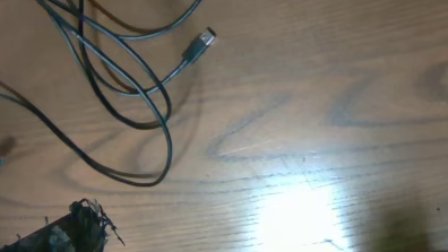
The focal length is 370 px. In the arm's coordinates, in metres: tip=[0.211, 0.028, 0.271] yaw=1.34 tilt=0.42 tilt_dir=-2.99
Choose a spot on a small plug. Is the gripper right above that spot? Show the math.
Small plug: pixel (204, 40)
Where the gripper would land: (325, 127)
Gap right in the picture: about -0.126 m
Gap up in the picture: about 0.090 m
Picture right, in the arm's axes = (cos(yaw), sin(yaw)) = (cos(1.34), sin(1.34)) = (0.229, 0.973)
Picture up, in the arm's axes = (-sin(yaw), cos(yaw)) = (-0.973, 0.229)
Move = gap right * picture right + gap up * picture up = -0.126 * (0.229, 0.973) + 0.090 * (-0.973, 0.229) = (-0.116, -0.102) m
Target = tip + move = (0.211, 0.028) + (-0.116, -0.102) = (0.095, -0.074) m
Length of the move = sqrt((-0.116)^2 + (-0.102)^2) = 0.154 m
Lined up (within 0.02 m)? 0.154 >= 0.02, so no
